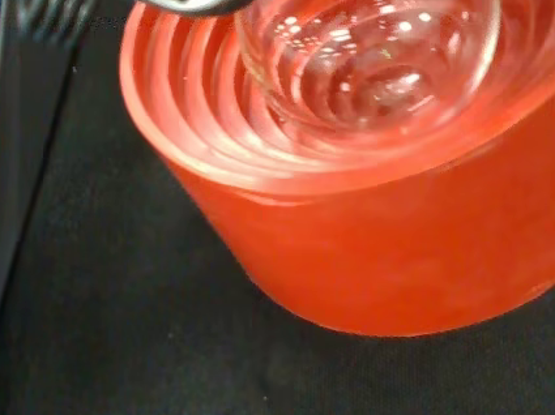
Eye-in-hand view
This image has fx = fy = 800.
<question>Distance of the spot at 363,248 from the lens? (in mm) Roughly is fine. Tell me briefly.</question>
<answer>The camera is 131 millimeters from the spot at 363,248.</answer>
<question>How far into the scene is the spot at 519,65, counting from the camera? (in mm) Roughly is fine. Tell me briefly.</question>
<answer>That's 139 millimeters.</answer>
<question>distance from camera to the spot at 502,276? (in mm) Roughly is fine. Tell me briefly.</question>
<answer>141 millimeters.</answer>
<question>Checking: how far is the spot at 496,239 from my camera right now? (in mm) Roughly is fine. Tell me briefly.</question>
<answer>Roughly 133 millimeters.</answer>
